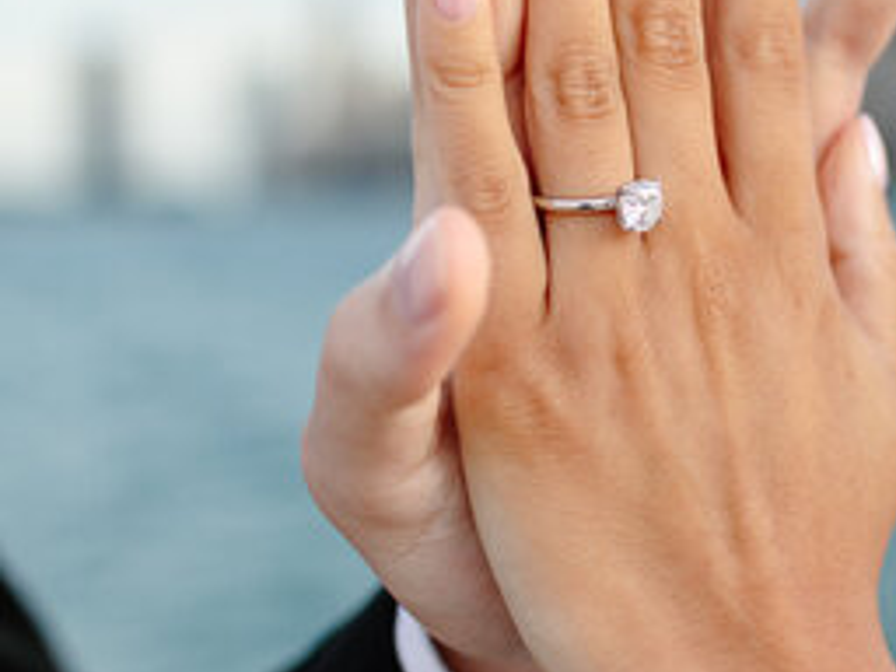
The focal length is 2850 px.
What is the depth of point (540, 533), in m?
0.50
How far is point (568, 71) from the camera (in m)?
0.51
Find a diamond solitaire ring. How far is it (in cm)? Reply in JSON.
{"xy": [621, 204], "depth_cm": 51.4}
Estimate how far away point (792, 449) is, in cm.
51.5
